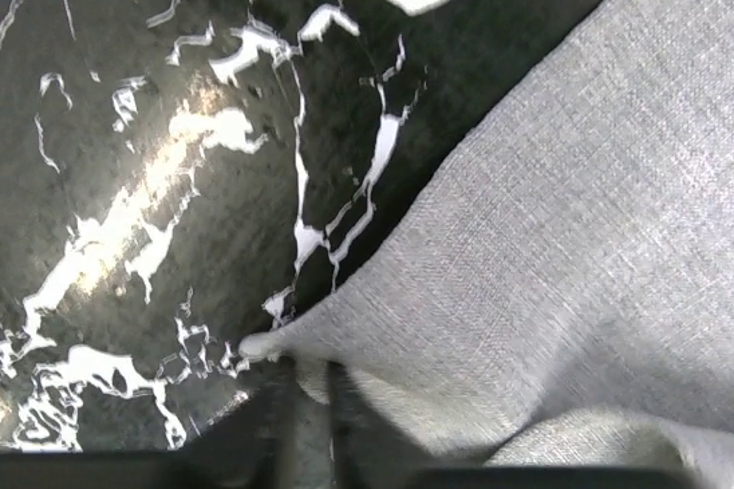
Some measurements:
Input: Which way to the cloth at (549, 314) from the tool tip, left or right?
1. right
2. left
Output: 1
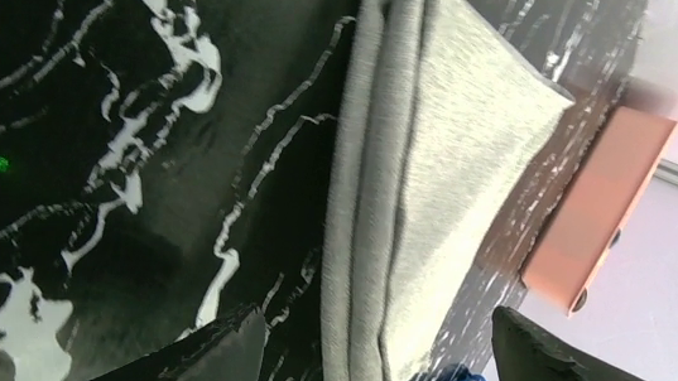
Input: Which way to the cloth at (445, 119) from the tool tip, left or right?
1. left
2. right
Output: 2
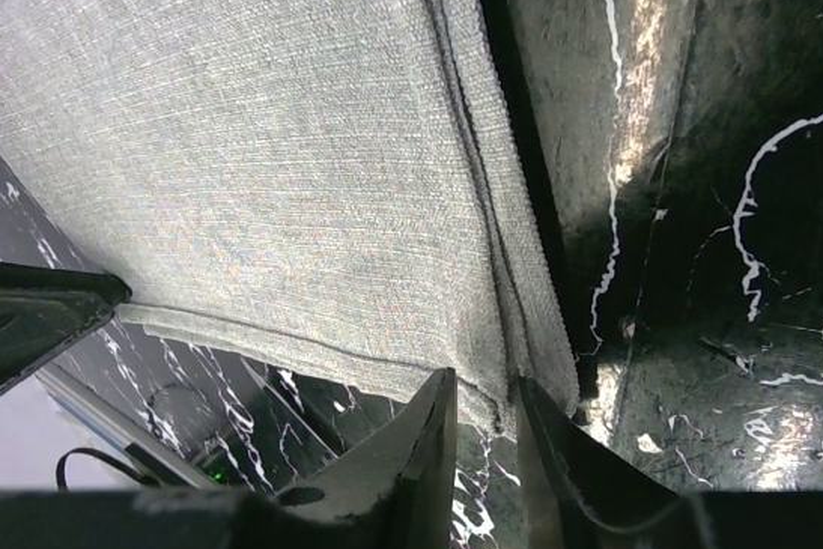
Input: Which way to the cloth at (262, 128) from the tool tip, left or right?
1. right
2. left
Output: 2
